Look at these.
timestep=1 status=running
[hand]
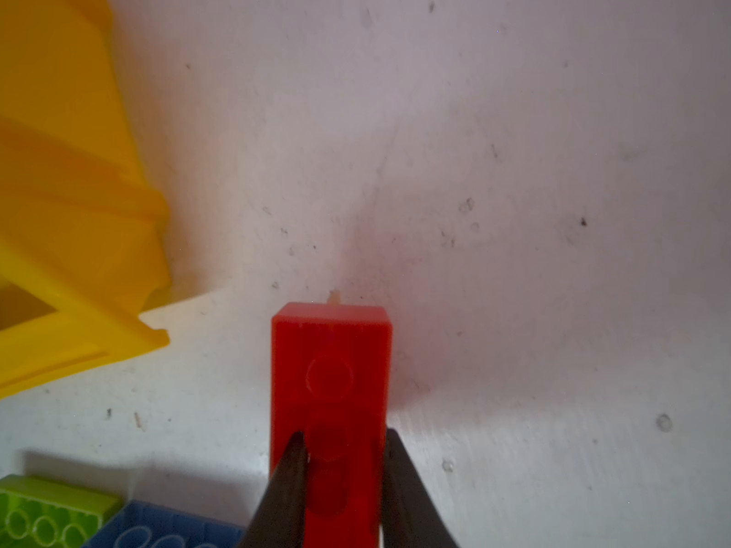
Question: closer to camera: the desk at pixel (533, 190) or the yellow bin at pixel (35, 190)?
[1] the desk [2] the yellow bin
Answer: 2

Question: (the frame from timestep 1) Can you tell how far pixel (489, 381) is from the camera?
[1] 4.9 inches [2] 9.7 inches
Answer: 1

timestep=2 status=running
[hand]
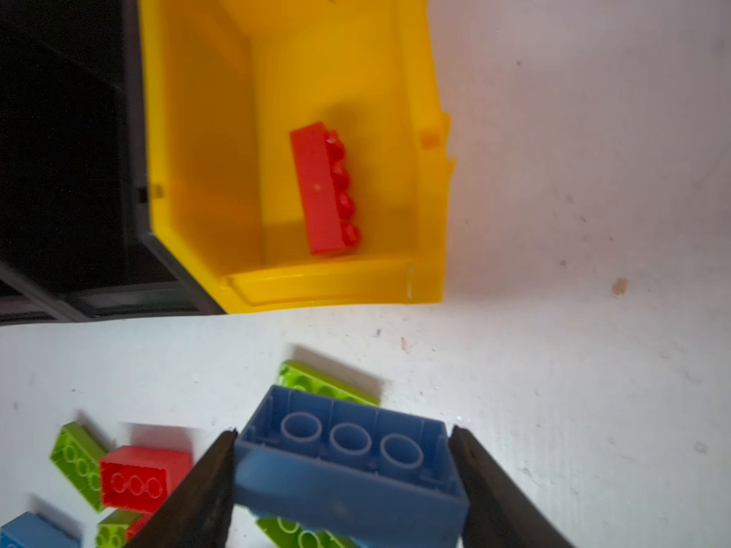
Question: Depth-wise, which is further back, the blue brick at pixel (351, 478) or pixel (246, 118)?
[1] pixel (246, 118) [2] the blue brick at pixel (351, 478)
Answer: 1

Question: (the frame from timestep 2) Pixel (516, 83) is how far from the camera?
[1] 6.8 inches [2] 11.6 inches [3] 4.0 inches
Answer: 1

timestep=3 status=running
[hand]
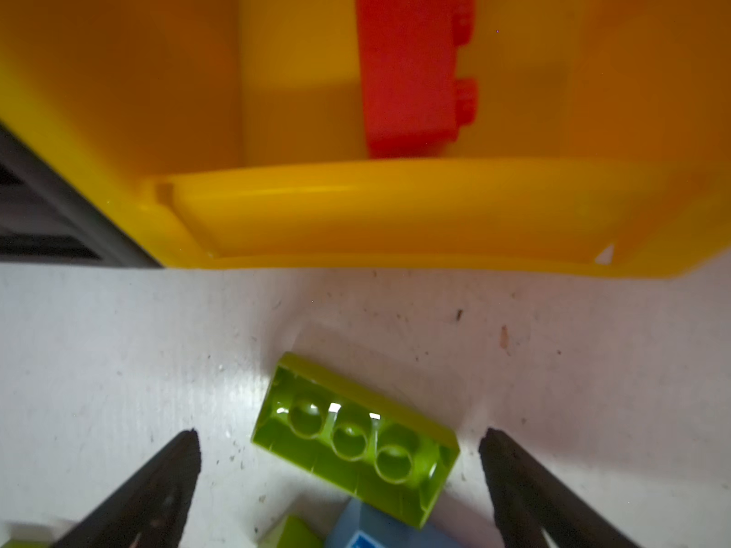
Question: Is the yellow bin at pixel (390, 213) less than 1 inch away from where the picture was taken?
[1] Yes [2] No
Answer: 2

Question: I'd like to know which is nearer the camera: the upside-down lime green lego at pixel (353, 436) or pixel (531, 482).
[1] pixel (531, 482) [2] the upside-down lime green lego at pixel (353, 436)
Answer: 1

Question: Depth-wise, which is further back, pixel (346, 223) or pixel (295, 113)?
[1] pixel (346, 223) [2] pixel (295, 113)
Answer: 2

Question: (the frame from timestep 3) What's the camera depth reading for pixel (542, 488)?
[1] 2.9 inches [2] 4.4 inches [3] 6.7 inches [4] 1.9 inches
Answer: 1

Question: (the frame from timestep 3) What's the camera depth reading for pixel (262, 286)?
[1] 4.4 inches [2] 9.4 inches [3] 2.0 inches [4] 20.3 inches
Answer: 1

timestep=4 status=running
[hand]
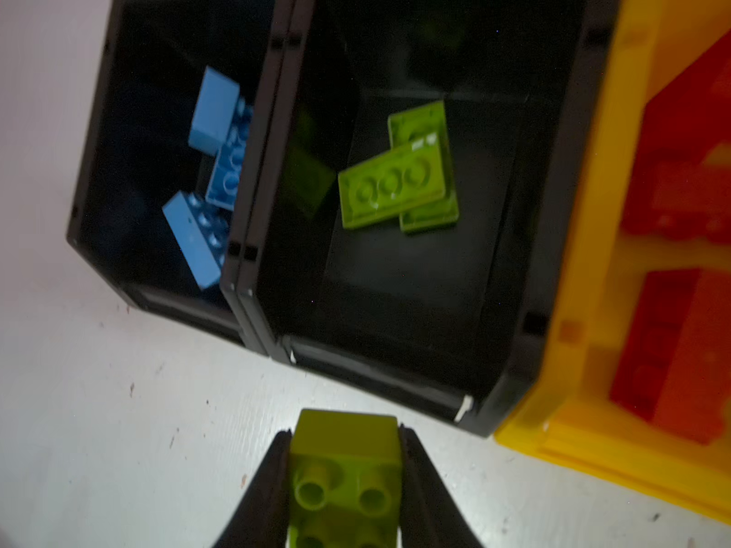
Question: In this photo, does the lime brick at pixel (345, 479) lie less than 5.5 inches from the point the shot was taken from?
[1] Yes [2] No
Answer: 1

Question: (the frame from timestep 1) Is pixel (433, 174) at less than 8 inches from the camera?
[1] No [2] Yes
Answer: 2

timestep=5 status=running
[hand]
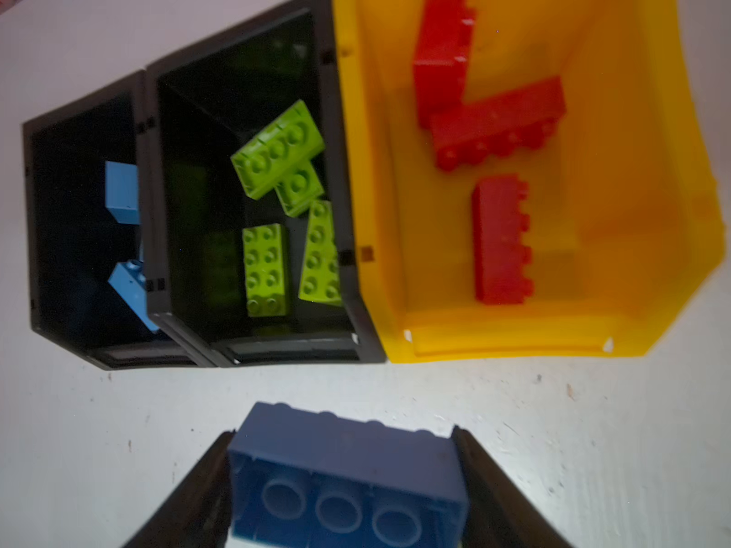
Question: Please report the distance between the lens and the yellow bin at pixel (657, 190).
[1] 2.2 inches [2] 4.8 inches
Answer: 2

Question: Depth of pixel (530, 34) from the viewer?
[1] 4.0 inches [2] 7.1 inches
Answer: 2

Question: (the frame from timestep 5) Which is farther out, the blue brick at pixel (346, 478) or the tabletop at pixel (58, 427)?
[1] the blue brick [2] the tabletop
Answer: 2

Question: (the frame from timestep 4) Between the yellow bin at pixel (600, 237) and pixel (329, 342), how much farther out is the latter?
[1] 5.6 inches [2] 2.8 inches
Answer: 2

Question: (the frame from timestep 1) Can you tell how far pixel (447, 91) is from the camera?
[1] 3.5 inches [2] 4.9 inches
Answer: 2

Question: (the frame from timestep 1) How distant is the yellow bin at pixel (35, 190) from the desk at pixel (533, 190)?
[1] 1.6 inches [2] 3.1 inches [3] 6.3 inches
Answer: 3

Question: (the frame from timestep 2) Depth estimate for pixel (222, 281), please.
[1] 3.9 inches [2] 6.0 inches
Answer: 2

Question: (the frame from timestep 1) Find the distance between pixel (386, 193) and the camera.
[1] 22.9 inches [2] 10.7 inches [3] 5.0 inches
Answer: 3

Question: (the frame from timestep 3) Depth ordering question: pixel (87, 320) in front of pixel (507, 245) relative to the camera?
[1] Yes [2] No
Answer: 2

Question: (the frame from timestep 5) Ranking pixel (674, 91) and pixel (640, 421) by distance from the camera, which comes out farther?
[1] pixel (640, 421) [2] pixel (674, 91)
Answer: 1

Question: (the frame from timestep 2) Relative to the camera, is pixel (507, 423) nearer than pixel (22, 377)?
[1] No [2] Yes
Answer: 2

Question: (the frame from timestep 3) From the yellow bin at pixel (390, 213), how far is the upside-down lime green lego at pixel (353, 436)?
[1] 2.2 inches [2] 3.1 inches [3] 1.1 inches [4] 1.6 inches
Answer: 2

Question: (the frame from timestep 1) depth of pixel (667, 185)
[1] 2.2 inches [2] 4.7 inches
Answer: 2

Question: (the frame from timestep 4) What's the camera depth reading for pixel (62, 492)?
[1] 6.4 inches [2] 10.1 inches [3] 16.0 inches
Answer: 2

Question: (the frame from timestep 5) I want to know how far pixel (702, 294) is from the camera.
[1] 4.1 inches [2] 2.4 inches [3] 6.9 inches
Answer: 3

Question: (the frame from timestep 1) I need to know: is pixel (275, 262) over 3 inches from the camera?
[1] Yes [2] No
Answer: 1

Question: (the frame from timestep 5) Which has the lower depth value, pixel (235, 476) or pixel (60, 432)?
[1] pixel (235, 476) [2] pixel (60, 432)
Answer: 1

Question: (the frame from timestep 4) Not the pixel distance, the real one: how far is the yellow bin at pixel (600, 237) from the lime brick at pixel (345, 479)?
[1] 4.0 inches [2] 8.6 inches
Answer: 1

